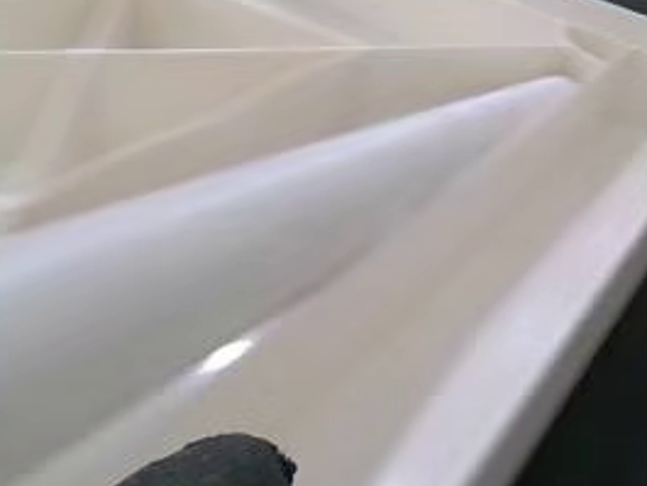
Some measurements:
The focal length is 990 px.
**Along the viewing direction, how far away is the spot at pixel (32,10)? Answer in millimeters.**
377 mm

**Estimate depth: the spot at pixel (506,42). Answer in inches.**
18.1 in

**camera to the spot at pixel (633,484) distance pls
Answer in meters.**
0.241 m

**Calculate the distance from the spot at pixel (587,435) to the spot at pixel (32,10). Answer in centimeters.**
24.7 cm

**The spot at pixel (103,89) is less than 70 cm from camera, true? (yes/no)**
yes

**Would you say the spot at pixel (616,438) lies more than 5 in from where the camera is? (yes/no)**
yes

